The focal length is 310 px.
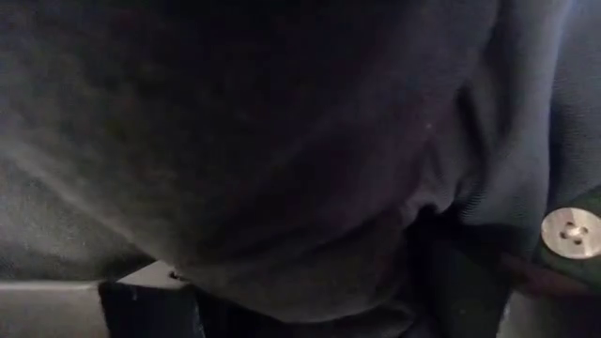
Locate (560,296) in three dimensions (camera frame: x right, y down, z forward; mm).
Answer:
(45, 22, 52)

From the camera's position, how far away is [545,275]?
0.06m

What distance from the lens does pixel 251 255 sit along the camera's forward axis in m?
0.07

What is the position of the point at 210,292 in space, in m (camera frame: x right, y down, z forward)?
(-0.020, 0.027, 0.066)

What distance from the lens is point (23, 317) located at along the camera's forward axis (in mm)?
35

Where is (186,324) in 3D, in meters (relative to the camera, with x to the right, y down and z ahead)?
(-0.021, 0.028, 0.056)

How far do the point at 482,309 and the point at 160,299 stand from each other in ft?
0.22

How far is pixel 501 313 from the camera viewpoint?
6.0 centimetres

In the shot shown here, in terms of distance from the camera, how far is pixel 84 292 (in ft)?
0.11

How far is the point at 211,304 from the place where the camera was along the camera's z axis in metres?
0.07

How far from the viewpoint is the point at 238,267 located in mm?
70

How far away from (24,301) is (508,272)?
0.08 m

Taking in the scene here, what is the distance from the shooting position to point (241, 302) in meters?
0.07

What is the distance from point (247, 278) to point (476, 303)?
0.05m

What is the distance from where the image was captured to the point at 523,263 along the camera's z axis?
0.217 feet
